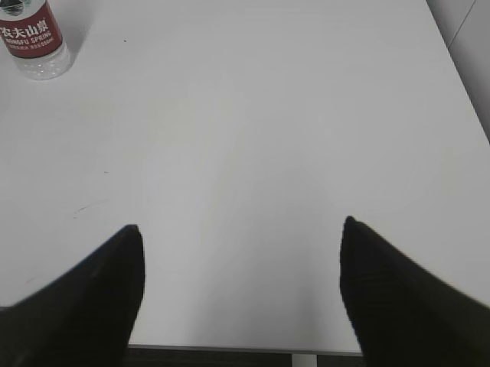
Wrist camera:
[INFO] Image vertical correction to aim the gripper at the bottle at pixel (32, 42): Up
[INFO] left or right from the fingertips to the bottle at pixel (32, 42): Left
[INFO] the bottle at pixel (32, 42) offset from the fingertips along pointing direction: 32.6 centimeters
